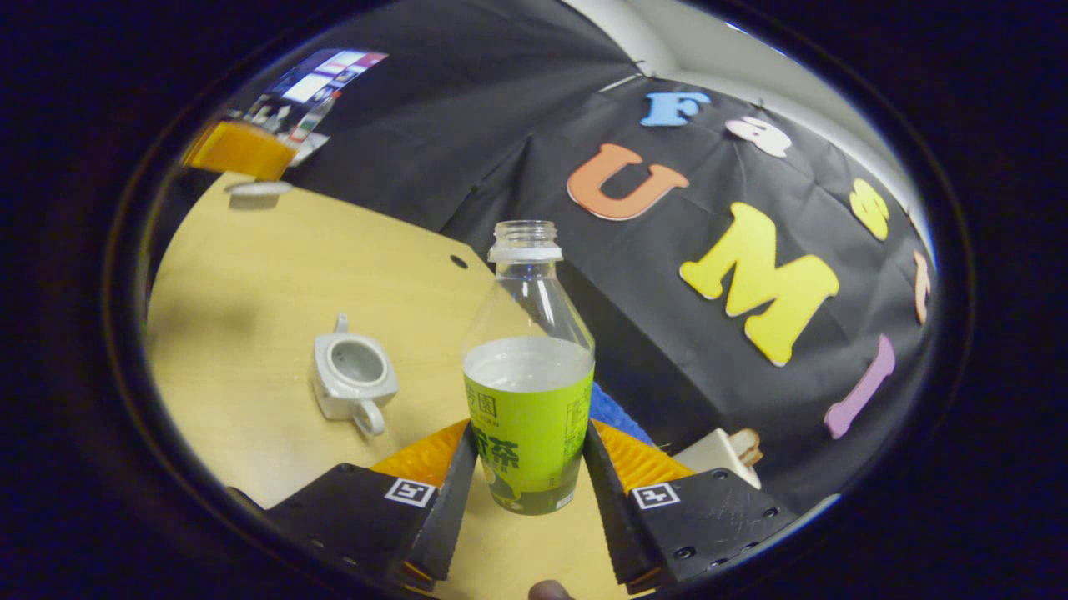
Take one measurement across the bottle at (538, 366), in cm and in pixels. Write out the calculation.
Physical size ≈ 5.6 cm
Endpoints: (464, 370), (593, 364)
Size in the image = sqrt((593 - 464)^2 + (370 - 364)^2) = 129 px
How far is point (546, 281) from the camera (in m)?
0.112
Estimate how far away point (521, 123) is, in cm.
79.1
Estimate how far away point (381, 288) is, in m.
0.419
